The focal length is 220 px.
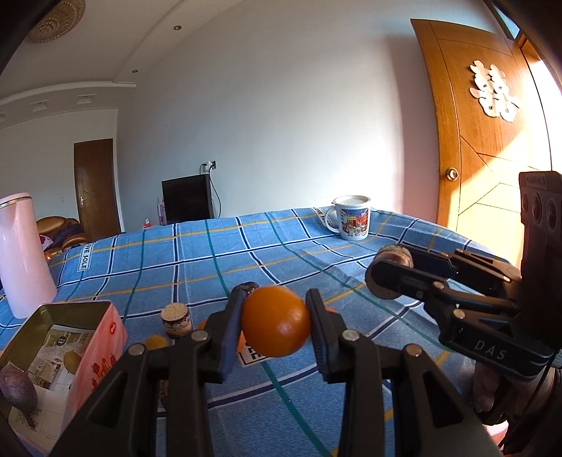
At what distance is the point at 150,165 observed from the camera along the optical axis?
240.9cm

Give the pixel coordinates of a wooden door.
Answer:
[485, 123]

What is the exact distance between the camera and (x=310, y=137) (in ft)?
4.07

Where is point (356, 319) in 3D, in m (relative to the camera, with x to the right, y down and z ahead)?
(0.095, 0.092, 0.225)

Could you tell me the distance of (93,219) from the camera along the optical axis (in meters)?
3.03

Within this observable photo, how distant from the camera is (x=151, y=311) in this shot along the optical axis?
0.818ft

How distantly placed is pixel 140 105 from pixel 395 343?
375.1cm

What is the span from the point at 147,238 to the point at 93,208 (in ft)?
13.66

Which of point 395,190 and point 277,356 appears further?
point 395,190

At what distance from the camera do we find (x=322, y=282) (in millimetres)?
316

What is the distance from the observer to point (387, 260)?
12.9 cm

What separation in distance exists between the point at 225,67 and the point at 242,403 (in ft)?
6.96

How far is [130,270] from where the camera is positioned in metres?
0.36

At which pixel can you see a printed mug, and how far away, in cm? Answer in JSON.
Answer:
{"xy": [351, 217], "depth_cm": 48.6}

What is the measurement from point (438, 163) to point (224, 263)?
3.569ft

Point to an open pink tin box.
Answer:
[63,355]

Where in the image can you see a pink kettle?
[23, 253]

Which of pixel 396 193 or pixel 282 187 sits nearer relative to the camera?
pixel 396 193

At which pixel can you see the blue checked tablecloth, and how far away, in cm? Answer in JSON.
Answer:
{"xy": [211, 253], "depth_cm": 43.5}

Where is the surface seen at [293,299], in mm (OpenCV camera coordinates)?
(9, 30, 105)

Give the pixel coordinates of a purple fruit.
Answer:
[18,387]

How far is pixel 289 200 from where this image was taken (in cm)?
145.4

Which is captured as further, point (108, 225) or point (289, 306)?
point (108, 225)
